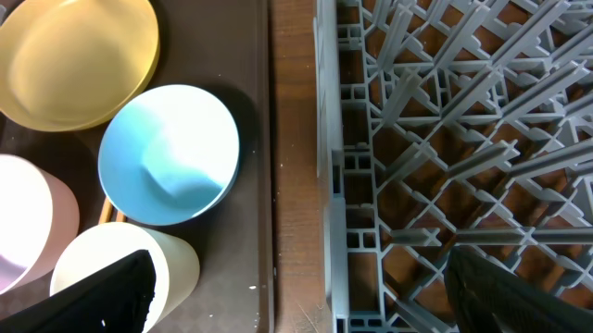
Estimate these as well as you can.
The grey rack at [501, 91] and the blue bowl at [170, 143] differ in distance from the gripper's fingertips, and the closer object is the blue bowl.
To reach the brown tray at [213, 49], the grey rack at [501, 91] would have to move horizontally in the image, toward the left.
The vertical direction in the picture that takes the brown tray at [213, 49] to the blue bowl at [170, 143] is down.
